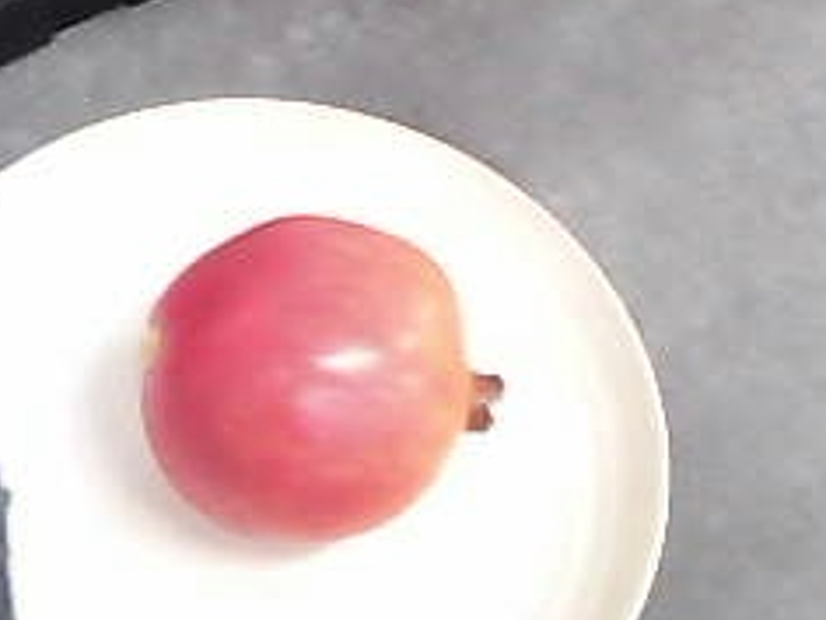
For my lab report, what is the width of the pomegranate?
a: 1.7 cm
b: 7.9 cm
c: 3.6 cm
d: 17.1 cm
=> b: 7.9 cm
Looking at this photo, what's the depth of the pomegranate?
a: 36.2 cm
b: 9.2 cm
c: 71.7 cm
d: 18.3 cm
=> a: 36.2 cm
